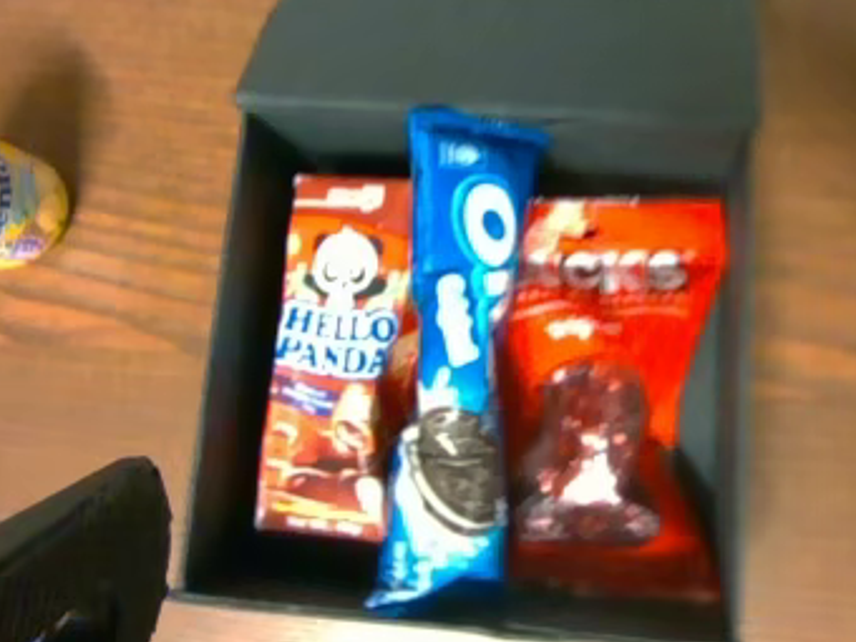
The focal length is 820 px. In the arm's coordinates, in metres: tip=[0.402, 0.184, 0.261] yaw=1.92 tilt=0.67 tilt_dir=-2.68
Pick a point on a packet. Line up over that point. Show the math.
Packet: pixel (623, 253)
Going straight down, the gripper lands at: (603, 450)
Offset right in the image ~ 0.008 m
Offset up in the image ~ 0.077 m
Image right, in the arm's axes = (cos(yaw), sin(yaw)) = (cos(1.92), sin(1.92)) = (-0.342, 0.940)
Image up, in the arm's axes = (-sin(yaw), cos(yaw)) = (-0.940, -0.342)
Move = offset right * image right + offset up * image up = 0.008 * (-0.342, 0.940) + 0.077 * (-0.940, -0.342) = (-0.075, -0.019) m
New position = tip + move = (0.402, 0.184) + (-0.075, -0.019) = (0.327, 0.165) m
Distance to move = sqrt((-0.075)**2 + (-0.019)**2) = 0.077 m
Lined up already (within 0.02 m)? 0.077 >= 0.02, so no
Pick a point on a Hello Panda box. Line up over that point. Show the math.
Hello Panda box: pixel (343, 348)
Going straight down, the gripper lands at: (603, 450)
Offset right in the image ~ -0.100 m
Offset up in the image ~ 0.038 m
Image right, in the arm's axes = (cos(yaw), sin(yaw)) = (cos(1.92), sin(1.92)) = (-0.342, 0.940)
Image up, in the arm's axes = (-sin(yaw), cos(yaw)) = (-0.940, -0.342)
Move = offset right * image right + offset up * image up = -0.100 * (-0.342, 0.940) + 0.038 * (-0.940, -0.342) = (-0.002, -0.107) m
New position = tip + move = (0.402, 0.184) + (-0.002, -0.107) = (0.400, 0.077) m
Distance to move = sqrt((-0.002)**2 + (-0.107)**2) = 0.107 m
Lined up already (within 0.02 m)? 0.107 >= 0.02, so no
